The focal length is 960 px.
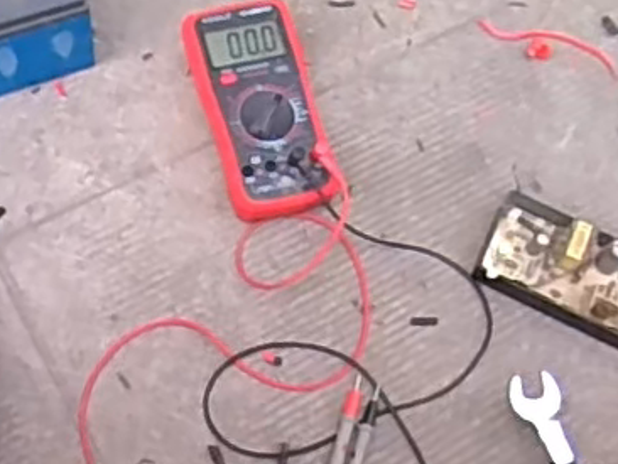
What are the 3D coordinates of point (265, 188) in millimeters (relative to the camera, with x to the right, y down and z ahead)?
(-34, -35, 765)

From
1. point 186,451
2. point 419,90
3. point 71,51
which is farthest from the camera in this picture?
point 419,90

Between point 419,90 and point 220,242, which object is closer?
point 220,242

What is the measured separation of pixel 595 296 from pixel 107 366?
37.8 cm

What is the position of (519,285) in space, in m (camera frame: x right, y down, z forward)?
(0.164, 0.042, 0.772)

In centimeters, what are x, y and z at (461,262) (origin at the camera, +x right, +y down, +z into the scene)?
(12.4, 2.4, 79.7)

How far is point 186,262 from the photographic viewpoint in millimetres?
767

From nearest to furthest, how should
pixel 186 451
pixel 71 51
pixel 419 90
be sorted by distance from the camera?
pixel 186 451 → pixel 71 51 → pixel 419 90

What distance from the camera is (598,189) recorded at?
2.769ft

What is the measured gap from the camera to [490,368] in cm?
76.2

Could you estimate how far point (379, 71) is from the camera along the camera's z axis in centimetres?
86.4

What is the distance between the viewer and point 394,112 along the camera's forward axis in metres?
0.852

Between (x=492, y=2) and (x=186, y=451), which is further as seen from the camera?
(x=492, y=2)

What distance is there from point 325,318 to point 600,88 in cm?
34.1

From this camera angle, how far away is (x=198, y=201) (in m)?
0.789

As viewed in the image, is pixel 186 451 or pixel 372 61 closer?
pixel 186 451

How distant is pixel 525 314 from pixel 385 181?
157mm

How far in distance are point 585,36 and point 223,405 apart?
18.96 inches

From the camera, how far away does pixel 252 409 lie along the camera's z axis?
72.5 centimetres

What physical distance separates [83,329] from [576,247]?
1.283 feet

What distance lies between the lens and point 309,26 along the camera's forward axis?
87.0 cm

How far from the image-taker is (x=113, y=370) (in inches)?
28.48

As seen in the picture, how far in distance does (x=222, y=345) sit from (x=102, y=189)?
16.6 cm
